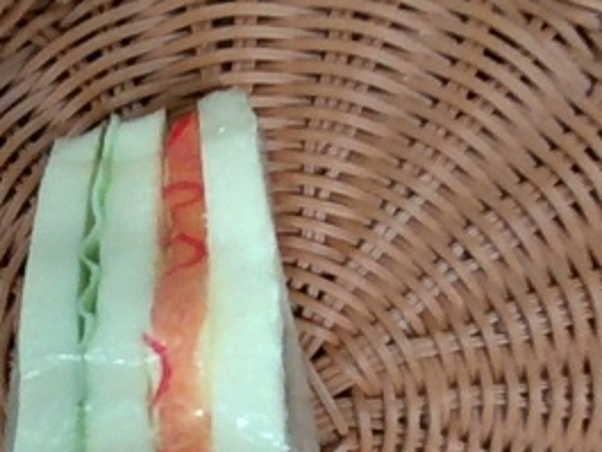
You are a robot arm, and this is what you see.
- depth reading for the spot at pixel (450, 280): 216 millimetres
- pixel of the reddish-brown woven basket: (521, 228)
